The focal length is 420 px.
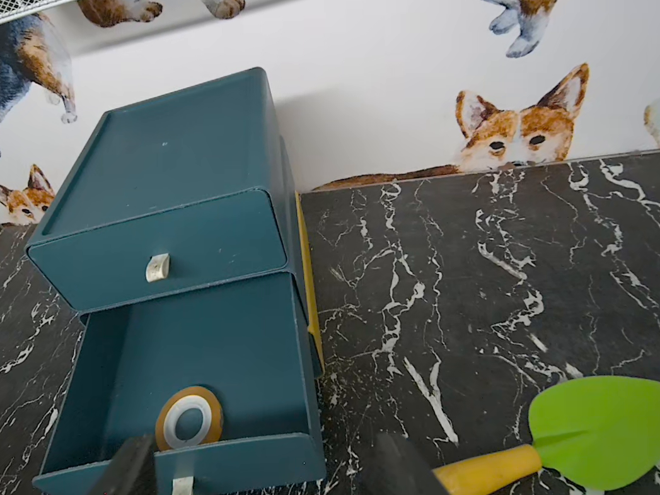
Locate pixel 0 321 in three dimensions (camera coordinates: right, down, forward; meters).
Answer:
(-0.487, 0.102, 0.566)

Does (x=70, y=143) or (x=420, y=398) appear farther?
(x=70, y=143)

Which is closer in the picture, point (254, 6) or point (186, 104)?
point (186, 104)

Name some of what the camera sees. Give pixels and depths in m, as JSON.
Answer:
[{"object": "green toy trowel", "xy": [596, 435], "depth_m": 0.363}]

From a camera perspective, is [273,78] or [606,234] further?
[273,78]

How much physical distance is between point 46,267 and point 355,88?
0.421 metres

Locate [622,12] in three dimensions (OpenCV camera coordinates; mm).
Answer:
(317, -244, 505)

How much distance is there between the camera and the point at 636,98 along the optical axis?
0.562 metres

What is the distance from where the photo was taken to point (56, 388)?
474mm

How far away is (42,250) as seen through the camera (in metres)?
0.298

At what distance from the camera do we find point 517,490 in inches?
13.85

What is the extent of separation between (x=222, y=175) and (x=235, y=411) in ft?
0.675

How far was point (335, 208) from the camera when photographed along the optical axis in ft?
1.985

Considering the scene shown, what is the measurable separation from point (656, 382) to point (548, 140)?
314 mm

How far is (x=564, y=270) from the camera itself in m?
0.477

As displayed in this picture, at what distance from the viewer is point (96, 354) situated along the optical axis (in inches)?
14.85

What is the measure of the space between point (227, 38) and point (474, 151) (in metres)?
0.366

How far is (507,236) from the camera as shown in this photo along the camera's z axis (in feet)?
1.699
